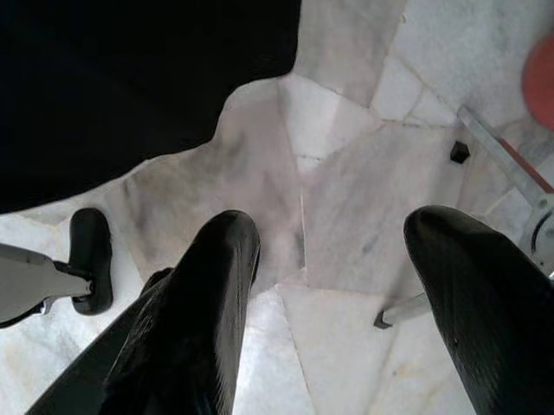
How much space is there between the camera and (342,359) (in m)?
0.639

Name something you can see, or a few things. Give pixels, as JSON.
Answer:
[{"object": "black garment", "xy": [121, 86]}]

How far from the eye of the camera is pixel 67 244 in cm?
62.3

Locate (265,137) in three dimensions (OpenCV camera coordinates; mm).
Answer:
(-20, -115, 614)

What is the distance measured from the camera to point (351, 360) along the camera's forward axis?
2.098 feet

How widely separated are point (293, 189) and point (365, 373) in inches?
14.33

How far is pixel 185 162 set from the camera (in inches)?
24.23

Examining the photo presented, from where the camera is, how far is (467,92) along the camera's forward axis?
0.610 metres

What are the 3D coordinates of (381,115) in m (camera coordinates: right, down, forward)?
(0.183, -0.153, 0.613)

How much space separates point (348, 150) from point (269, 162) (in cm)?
14.0

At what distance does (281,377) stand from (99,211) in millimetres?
446

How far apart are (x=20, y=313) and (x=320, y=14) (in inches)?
24.91

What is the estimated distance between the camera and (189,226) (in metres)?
0.622

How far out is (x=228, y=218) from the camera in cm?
8.5

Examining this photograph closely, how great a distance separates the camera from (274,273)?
628 millimetres
